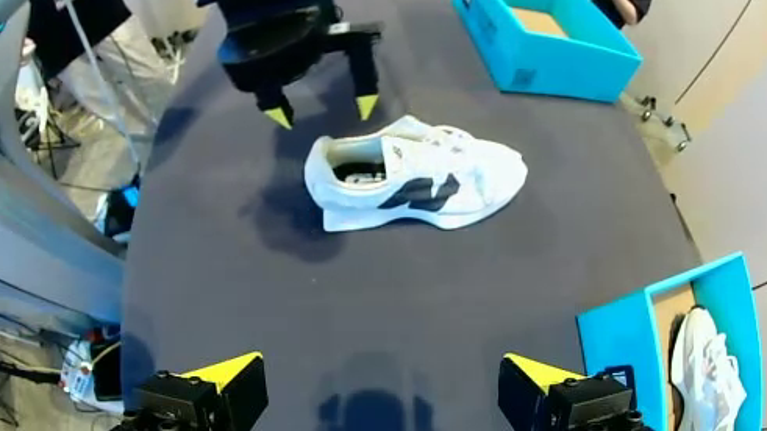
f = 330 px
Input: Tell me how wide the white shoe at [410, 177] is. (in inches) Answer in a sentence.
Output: Side to side, the width of the white shoe at [410, 177] is about 5.0 inches.
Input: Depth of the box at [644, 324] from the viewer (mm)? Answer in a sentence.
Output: In camera coordinates, the box at [644, 324] has a depth of 255 millimetres.
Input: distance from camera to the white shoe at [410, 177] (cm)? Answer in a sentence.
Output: The camera sees the white shoe at [410, 177] at a depth of 35.0 centimetres.
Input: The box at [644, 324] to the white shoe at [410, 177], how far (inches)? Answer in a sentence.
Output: The white shoe at [410, 177] lies at a distance from the box at [644, 324] of about 11.9 inches.
